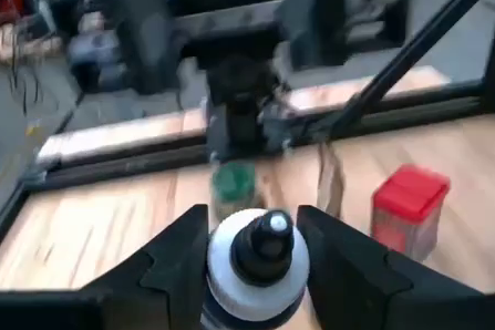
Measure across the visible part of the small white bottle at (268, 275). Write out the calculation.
Actual span ≈ 2.6 cm
Opposite edges: (207, 269), (307, 279)
Span in pixels = √((307 - 207)² + (279 - 269)²) = 100 px
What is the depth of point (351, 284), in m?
0.07
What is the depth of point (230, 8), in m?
0.20
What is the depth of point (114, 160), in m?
0.59
